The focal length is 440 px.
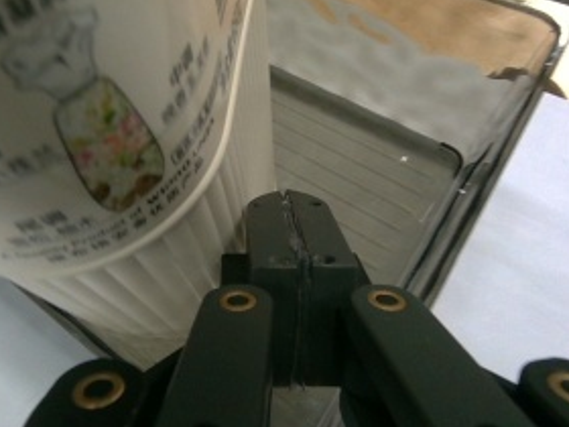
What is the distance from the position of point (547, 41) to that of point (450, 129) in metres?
0.059

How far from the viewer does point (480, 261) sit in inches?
7.30

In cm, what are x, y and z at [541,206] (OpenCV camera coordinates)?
(10.8, -0.3, 19.6)

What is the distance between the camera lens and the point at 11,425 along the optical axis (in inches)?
6.17

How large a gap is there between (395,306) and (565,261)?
147mm

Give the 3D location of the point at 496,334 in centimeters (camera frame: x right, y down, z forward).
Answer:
(7.9, 4.5, 17.3)

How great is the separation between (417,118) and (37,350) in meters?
0.189

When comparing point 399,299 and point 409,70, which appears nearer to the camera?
point 399,299

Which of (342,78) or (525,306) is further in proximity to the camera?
(342,78)

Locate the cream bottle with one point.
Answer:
[49,112]

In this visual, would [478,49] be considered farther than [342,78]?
No

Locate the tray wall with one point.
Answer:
[474, 163]

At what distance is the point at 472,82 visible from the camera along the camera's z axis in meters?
0.175

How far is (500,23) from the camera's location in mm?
152

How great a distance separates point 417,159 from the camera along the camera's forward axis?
0.673ft

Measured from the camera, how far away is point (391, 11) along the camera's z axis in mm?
169

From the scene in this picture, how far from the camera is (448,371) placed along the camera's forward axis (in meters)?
0.058

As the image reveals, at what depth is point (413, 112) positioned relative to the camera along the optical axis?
203 millimetres
